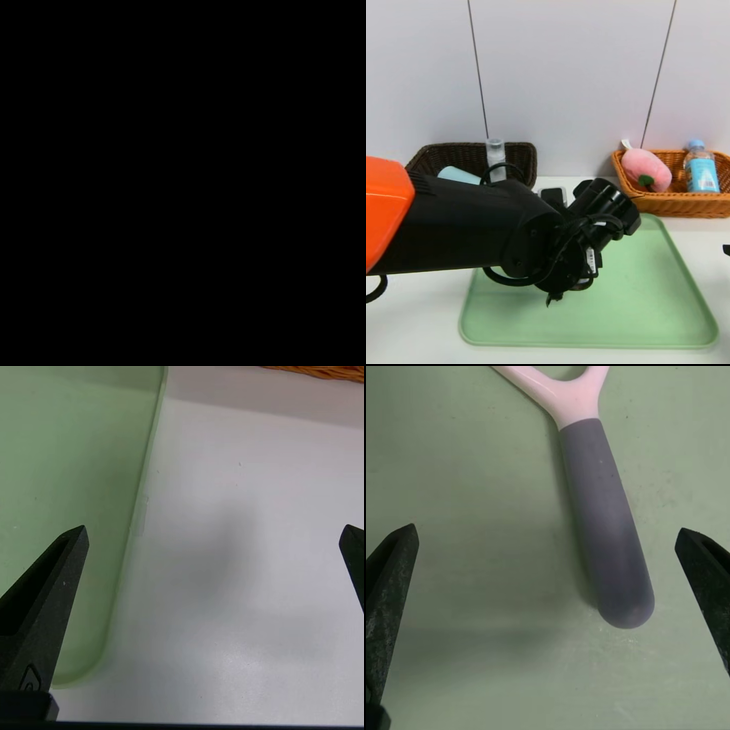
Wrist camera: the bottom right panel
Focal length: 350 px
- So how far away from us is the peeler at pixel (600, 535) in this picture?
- 137 mm
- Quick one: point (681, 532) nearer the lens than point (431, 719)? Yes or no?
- yes
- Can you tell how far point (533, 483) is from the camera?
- 149 mm
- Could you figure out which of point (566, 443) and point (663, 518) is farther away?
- point (663, 518)
